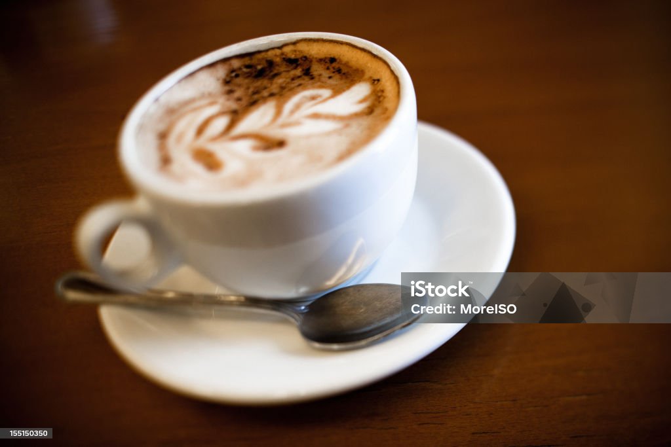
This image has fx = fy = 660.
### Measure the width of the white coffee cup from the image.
~8.6 centimeters.

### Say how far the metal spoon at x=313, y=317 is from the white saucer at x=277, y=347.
~1.6 centimeters.

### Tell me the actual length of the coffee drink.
~9.9 centimeters.

